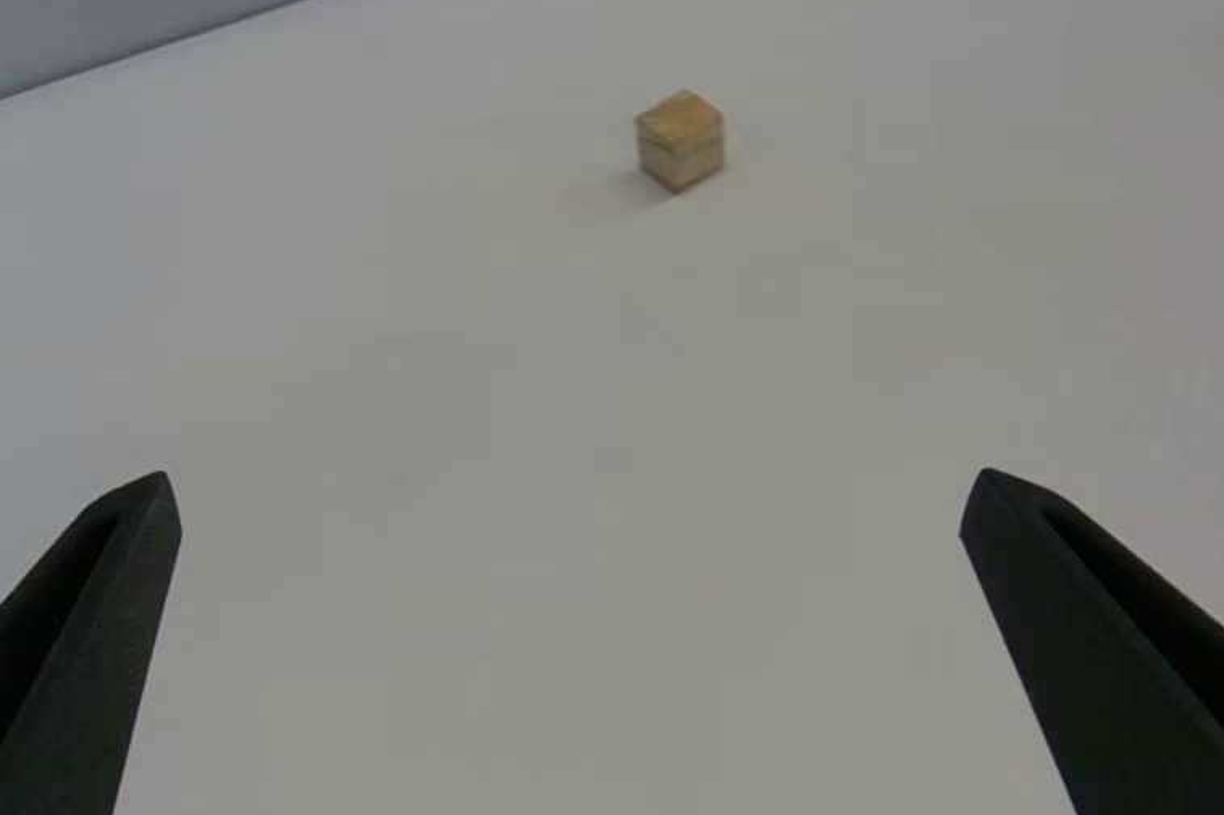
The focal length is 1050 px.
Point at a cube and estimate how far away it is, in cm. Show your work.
Pixel: (680, 128)
Opposite edges: (641, 164), (720, 117)
Span in pixels = √((720 - 641)² + (164 - 117)²) = 92 px
Physical span ≈ 3.5 cm
Distance from the camera = focal length · physical span / span in pixels = 1050 · 3.5 / 92 = 39.9 cm
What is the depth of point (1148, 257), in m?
0.354
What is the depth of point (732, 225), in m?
0.403
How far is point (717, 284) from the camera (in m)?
0.387
